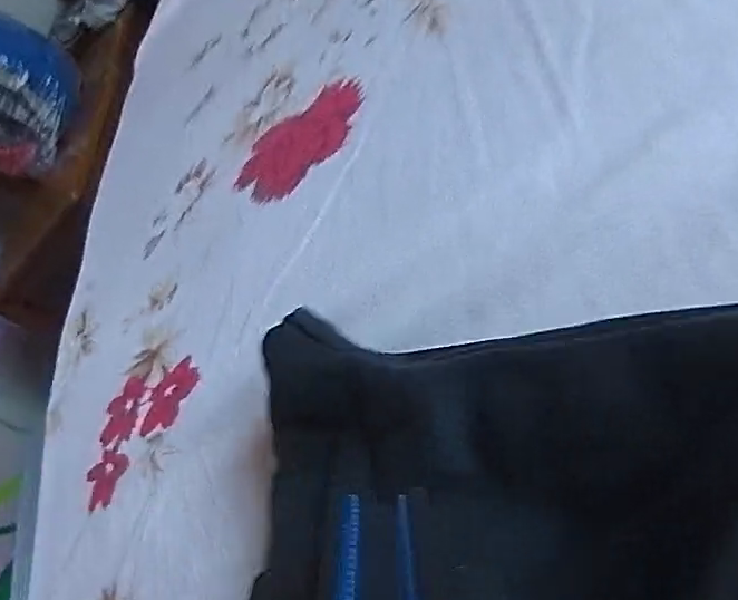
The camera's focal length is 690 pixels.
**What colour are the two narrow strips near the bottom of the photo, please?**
The two narrow strips are blue.

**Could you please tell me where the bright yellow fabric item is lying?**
The fabric item is black rather than bright yellow, and it is lying on the patterned cloth at the lower right.

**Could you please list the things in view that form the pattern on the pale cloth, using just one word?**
Flowers

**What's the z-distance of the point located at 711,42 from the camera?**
0.234m

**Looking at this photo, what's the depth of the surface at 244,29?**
0.611m

